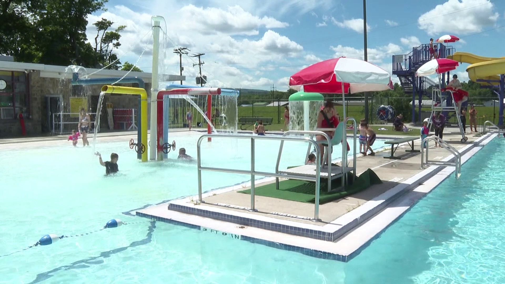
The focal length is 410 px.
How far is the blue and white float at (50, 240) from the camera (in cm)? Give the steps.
Edge pixels: (37, 243), (60, 236)
True size: about 29.5 cm
Size in pixels = sqrt((60 - 37)^2 + (243 - 236)^2) = 24 px
Distance = focal length * true size / size in pixels = 410 * 29.5 / 24 = 504.0 cm
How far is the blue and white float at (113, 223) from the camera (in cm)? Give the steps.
Edge pixels: (104, 226), (123, 223)
True size: about 27.3 cm
Size in pixels = sqrt((123 - 104)^2 + (226 - 223)^2) = 19 px
Distance = focal length * true size / size in pixels = 410 * 27.3 / 19 = 589.1 cm
